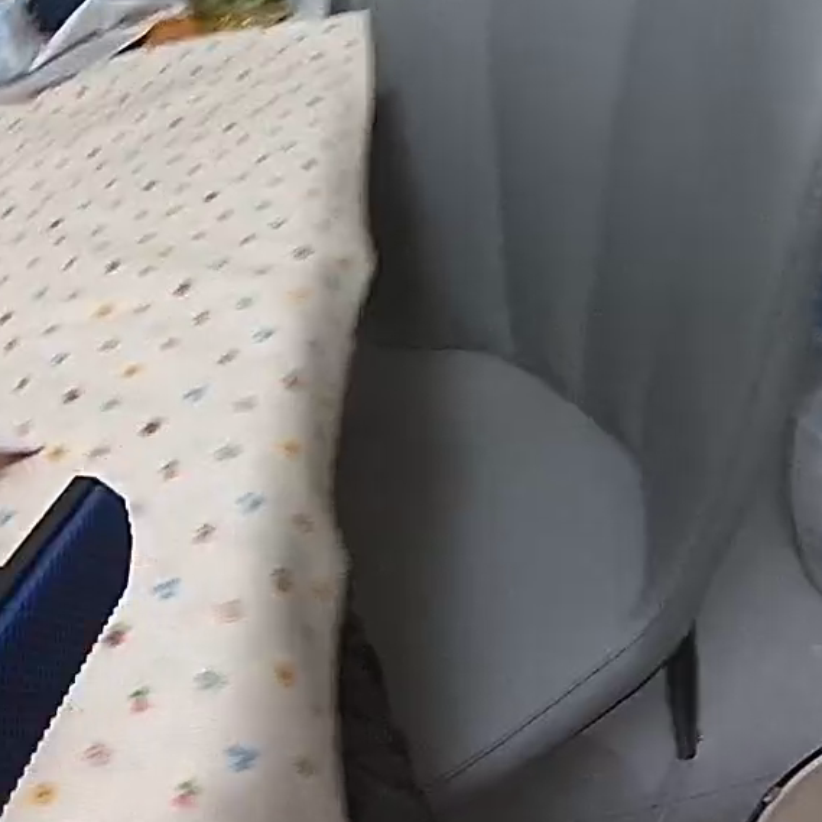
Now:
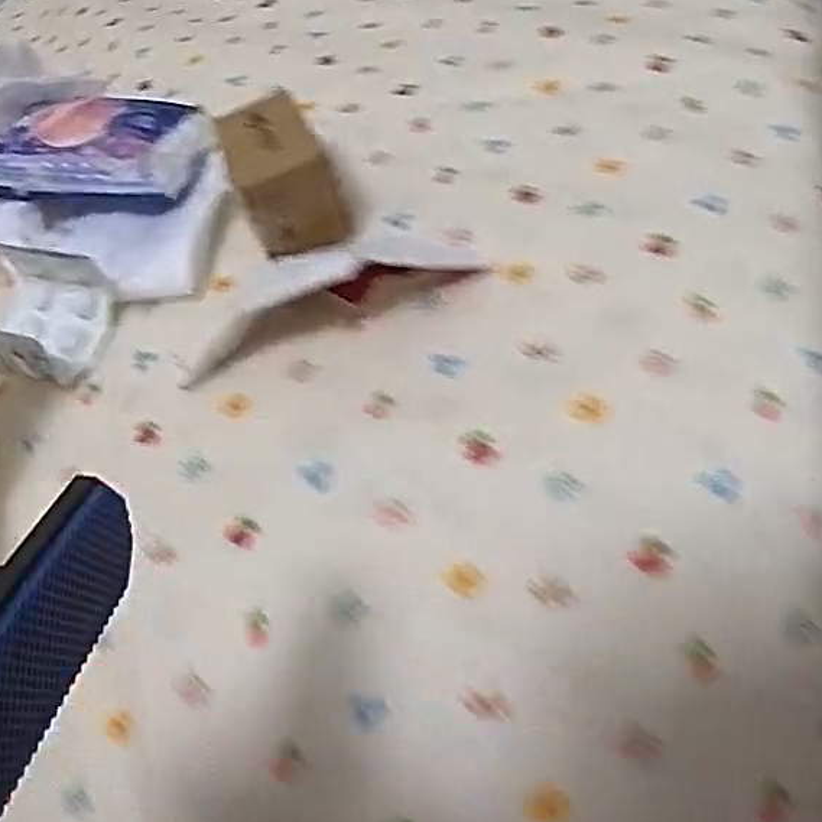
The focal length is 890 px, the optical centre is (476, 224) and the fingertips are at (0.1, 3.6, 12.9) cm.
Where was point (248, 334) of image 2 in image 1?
out of view
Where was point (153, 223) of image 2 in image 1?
out of view
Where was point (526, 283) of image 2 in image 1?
[60, 459]
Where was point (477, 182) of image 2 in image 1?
[41, 388]
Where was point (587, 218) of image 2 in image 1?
[108, 411]
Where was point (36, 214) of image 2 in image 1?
out of view
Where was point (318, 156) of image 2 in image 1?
out of view
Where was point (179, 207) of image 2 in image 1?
out of view
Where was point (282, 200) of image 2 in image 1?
out of view
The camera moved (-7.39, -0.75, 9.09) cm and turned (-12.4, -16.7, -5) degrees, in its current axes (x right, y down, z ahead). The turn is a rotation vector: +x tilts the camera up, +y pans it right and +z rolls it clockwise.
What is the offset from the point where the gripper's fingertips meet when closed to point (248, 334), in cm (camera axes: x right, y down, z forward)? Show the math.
Same point in image 1: out of view, so can't triangulate
Depth by eye ≈ 23.5 cm
Right of the camera ≈ -6.2 cm
Down from the camera ≈ 3.0 cm
Offset = (right, down, depth) − fingertips = (-6.2, 3.0, 23.5) − (0.1, 3.6, 12.9) = (-6.3, -0.6, 10.6) cm
Between the fingers? no
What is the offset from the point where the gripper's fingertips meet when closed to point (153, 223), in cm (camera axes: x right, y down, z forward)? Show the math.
Same point in image 1: out of view, so can't triangulate
Depth by eye ≈ 27.1 cm
Right of the camera ≈ -10.3 cm
Down from the camera ≈ 0.0 cm
Offset = (right, down, depth) − fingertips = (-10.3, 0.0, 27.1) − (0.1, 3.6, 12.9) = (-10.4, -3.6, 14.2) cm
Between the fingers? no
